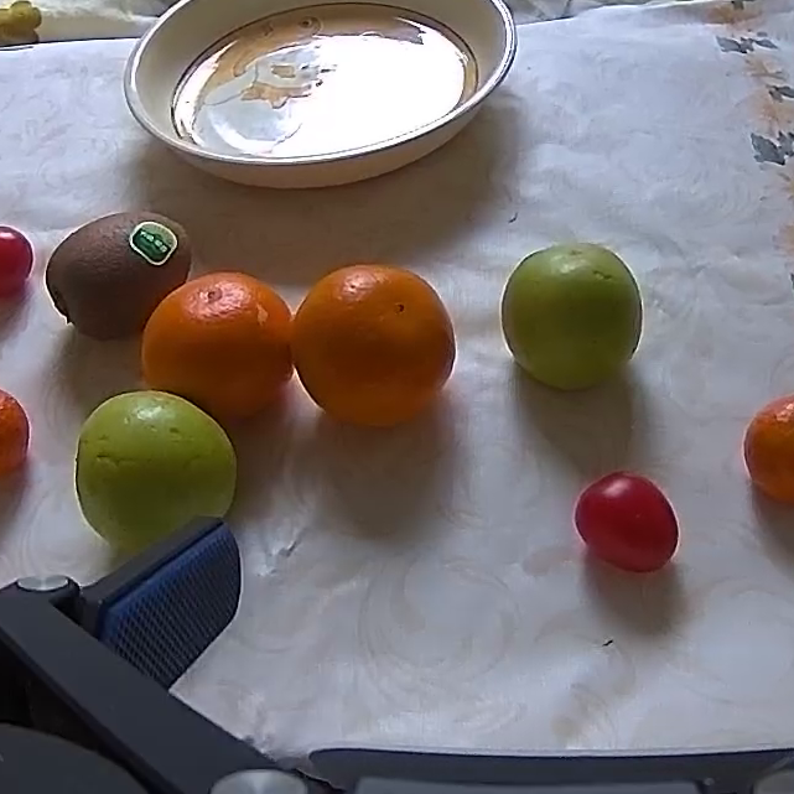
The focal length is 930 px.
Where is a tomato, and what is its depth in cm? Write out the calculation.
Location: (627, 522)
Endpoints: (598, 479), (657, 568)
Span in the image = √((657 − 598)² + (568 − 479)²) = 107 px
Physical span ≈ 3.4 cm
Depth = focal length × physical span / span in the image = 930 × 3.4 / 107 = 29.6 cm
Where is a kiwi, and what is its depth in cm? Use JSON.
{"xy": [118, 265], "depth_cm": 33.0}
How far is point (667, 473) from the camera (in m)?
0.319
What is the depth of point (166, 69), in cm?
44.9
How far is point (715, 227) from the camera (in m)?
0.403
